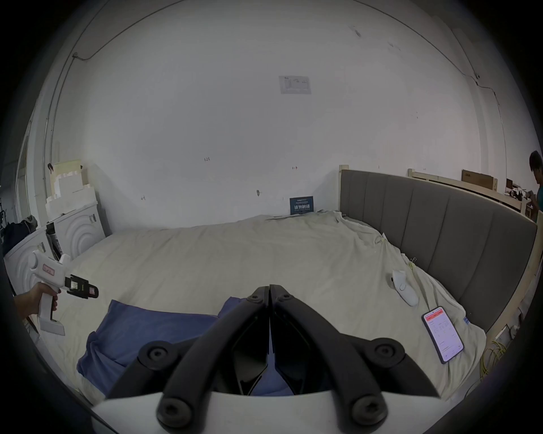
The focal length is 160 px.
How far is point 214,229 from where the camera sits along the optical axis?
98.6cm

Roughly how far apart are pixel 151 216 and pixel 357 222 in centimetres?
150.9

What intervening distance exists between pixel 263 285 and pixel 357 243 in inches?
16.86

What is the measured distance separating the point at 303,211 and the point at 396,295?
0.909 meters

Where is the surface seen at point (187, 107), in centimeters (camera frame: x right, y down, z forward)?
(-61.6, -80.7, 88.9)

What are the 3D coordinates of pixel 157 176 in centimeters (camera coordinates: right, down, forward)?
(-89.5, -32.0, 103.0)

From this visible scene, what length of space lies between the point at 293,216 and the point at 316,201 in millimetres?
229

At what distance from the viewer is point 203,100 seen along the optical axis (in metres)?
0.886

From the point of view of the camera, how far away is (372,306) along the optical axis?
335 mm

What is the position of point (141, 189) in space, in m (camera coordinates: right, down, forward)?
(-1.089, -0.232, 1.044)

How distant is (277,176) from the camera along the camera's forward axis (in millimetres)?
1108

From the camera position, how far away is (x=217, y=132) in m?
0.977

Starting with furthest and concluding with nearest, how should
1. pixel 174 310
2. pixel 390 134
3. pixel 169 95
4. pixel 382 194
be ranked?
1. pixel 390 134
2. pixel 169 95
3. pixel 382 194
4. pixel 174 310

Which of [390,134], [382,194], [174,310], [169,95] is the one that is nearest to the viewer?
[174,310]

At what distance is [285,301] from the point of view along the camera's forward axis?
0.266 feet

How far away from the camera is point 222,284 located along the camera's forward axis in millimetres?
489

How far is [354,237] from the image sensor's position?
0.661m

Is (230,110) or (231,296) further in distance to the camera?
(230,110)

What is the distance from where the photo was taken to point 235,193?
1120mm

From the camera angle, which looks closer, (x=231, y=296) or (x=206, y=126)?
(x=231, y=296)

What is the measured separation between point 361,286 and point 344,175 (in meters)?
0.784

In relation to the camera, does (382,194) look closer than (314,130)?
Yes

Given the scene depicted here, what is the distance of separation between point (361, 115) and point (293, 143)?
2.060 feet
